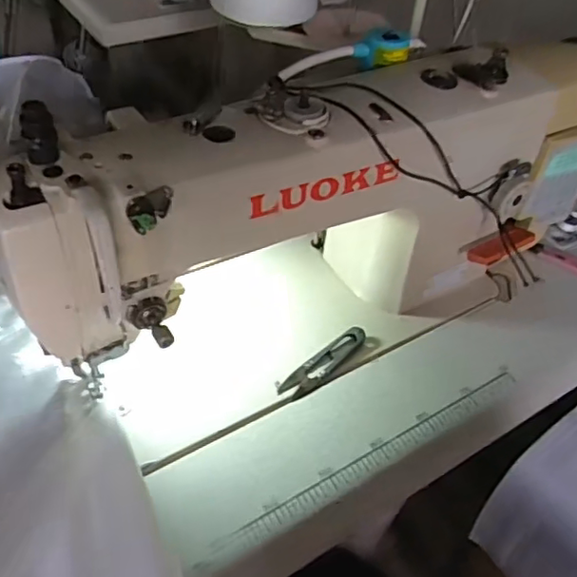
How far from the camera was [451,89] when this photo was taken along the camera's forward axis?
490mm

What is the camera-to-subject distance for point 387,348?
0.57 m

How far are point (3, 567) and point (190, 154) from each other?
287 millimetres

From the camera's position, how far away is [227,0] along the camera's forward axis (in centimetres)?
85.4

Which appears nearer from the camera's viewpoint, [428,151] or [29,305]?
[29,305]

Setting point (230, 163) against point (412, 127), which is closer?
point (230, 163)

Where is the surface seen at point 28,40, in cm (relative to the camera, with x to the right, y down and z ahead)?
(-107.1, -102.5, 250.1)

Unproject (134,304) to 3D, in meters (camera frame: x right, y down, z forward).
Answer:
(-0.101, 0.011, 0.403)

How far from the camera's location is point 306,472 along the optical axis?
48.0 centimetres

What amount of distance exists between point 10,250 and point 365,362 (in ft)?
1.07

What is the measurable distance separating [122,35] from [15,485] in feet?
2.79

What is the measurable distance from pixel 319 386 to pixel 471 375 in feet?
0.48

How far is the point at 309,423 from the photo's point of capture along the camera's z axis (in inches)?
19.90

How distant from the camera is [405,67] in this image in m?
0.52

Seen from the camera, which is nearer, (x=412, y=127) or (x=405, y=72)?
(x=412, y=127)

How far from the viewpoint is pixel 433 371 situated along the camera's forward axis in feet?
1.85

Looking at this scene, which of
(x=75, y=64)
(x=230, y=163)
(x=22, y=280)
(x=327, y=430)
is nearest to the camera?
(x=22, y=280)

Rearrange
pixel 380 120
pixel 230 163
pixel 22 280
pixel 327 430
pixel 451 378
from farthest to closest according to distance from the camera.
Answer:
pixel 451 378 → pixel 327 430 → pixel 380 120 → pixel 230 163 → pixel 22 280

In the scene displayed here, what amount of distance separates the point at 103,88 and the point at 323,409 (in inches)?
79.23

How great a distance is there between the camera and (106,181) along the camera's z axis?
1.164 ft

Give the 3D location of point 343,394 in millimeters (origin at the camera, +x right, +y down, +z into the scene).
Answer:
(48, 92, 530)

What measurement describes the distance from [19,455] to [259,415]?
0.18m

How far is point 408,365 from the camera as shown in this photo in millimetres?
560
